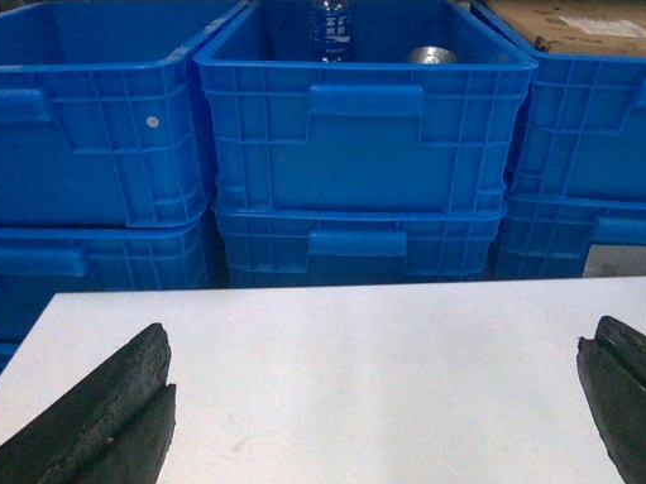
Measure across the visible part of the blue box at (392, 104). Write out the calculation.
Physical size ≈ 28.7 cm
Endpoints: (211, 104), (520, 104)
Size in pixels = 520 - 211 = 309 px
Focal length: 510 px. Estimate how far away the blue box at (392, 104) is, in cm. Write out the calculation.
Depth = focal length × physical size / size in pixels = 510 × 28.7 / 309 = 47.4 cm
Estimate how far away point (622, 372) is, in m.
0.091
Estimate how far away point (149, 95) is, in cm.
43.3
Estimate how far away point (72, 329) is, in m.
0.461
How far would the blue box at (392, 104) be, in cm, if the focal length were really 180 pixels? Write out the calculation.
Depth = focal length × physical size / size in pixels = 180 × 28.7 / 309 = 16.7 cm
